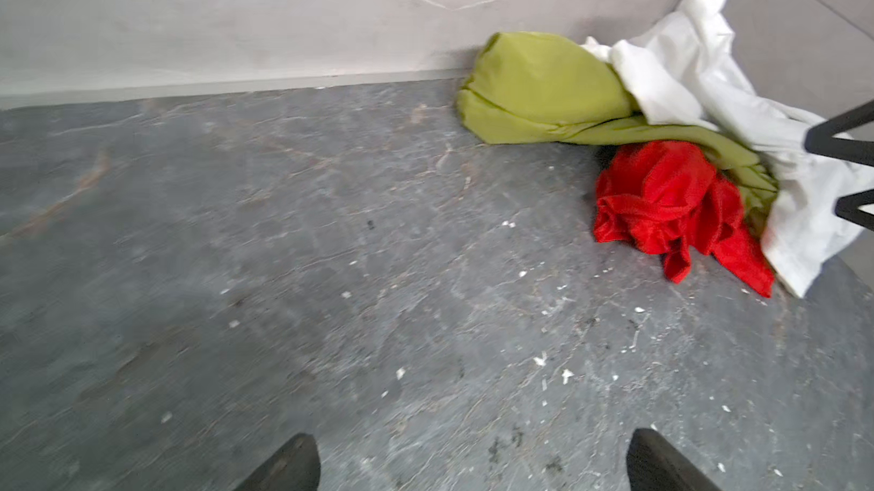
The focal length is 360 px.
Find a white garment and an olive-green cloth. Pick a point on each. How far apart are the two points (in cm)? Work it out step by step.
White garment: at (685, 80), depth ~ 39.3 cm
Olive-green cloth: at (538, 91), depth ~ 37.5 cm
Difference in the image plane ~ 16.5 cm
Depth difference = 39.3 - 37.5 = 1.8 cm
Total distance = sqrt(difference in the image plane**2 + depth difference**2) = sqrt(16.5**2 + 1.8**2) = 16.6 cm
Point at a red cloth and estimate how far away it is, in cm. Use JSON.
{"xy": [667, 203], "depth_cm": 35.6}
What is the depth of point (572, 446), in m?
0.265
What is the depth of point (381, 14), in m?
0.396
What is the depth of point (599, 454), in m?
0.268
